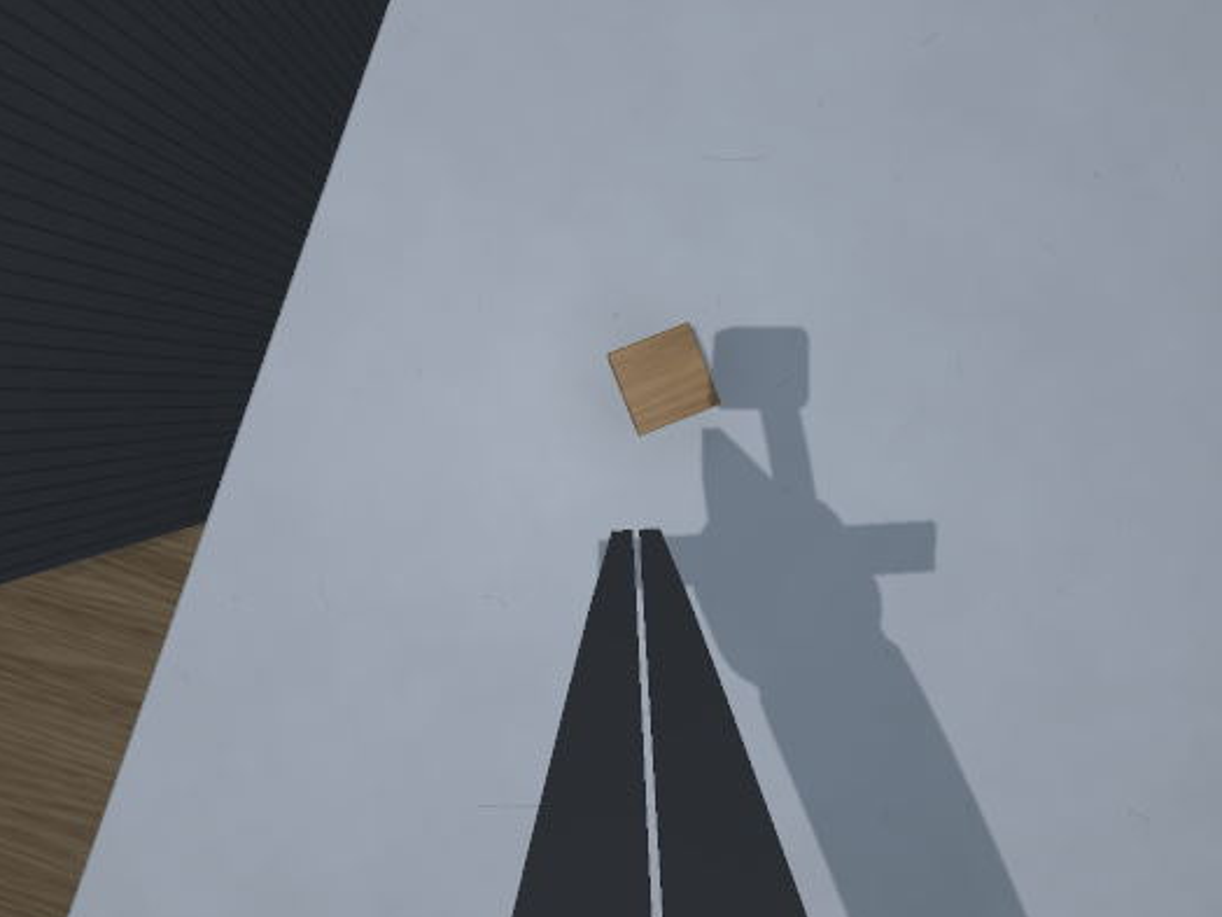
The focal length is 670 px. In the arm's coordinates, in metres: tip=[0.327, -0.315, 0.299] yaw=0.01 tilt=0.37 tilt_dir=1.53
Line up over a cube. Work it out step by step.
Cube: at (663, 379)
Going straight down, the gripper lands at: (622, 448)
Gap right in the image ≈ 0.019 m
Gap up in the image ≈ 0.033 m
Image right, in the arm's axes = (cos(yaw), sin(yaw)) = (cos(0.01), sin(0.01)) = (1.000, 0.010)
Image up, in the arm's axes = (-sin(yaw), cos(yaw)) = (-0.010, 1.000)
Move = gap right × image right + gap up × image up = 0.019 × (1.000, 0.010) + 0.033 × (-0.010, 1.000) = (0.019, 0.033) m
New position = tip + move = (0.327, -0.315) + (0.019, 0.033) = (0.346, -0.282) m
Distance to move = √(0.019² + 0.033²) = 0.038 m
Lined up to begin with (within 0.02 m)? 0.038 ≥ 0.02, so no
